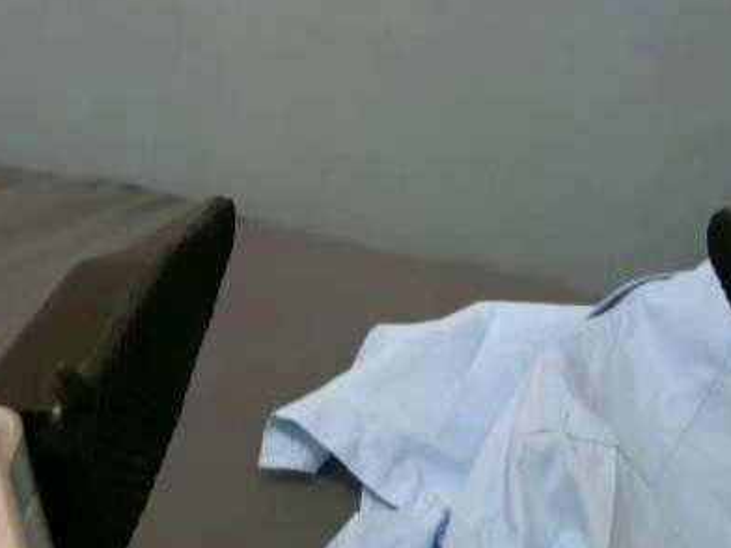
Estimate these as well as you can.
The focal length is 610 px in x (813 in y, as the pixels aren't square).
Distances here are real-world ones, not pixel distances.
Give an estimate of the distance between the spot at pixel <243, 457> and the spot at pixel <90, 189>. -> About 49.3 centimeters, straight-line.
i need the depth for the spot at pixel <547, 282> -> The camera is 83.5 centimeters from the spot at pixel <547, 282>.
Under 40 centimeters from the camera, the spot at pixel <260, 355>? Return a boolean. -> False
